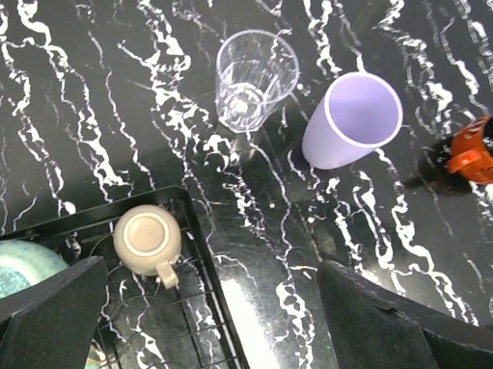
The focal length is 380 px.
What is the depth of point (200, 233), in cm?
39.0
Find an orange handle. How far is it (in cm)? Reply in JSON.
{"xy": [469, 157], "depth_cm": 42.1}
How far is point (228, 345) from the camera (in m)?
0.405
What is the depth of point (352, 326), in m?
0.112
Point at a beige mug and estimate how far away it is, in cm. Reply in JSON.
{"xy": [148, 232], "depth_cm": 33.9}
